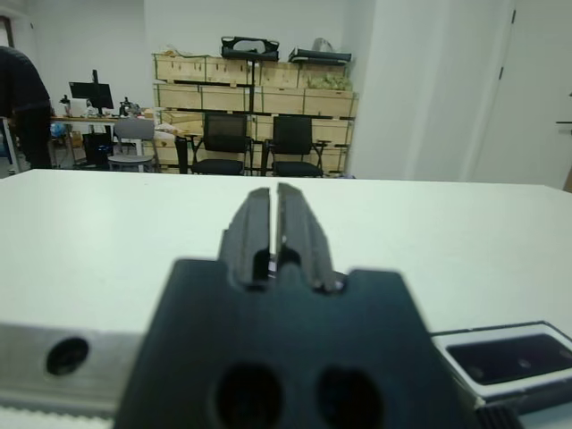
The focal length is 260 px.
Camera-to-box located at (465,380) range in metres? Number only.
Answer:
0.15
what is distance between the box located at (465,380) and the spot at pixel (534,252)
Report lengths in metres. Number only.
Answer:
0.33
how far away is the spot at pixel (55,43) from the camera in this shot
Report lengths in metres. Number only.
Answer:
3.13
Taking depth into account, what's the distance between the spot at pixel (73,63) and the spot at pixel (485,82) in metres? Number only.
Answer:
4.60
